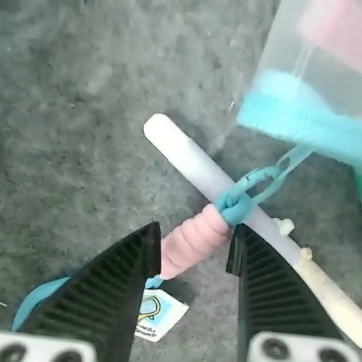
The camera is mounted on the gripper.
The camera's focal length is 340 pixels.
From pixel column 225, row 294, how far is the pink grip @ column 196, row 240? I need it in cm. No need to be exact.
3 cm.
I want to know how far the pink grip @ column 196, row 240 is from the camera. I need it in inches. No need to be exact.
5 in.
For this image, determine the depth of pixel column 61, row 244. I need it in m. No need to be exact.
0.15 m.
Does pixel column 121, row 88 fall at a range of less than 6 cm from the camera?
No.
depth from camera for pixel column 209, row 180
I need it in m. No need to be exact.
0.14 m.
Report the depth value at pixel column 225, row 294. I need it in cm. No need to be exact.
15 cm.
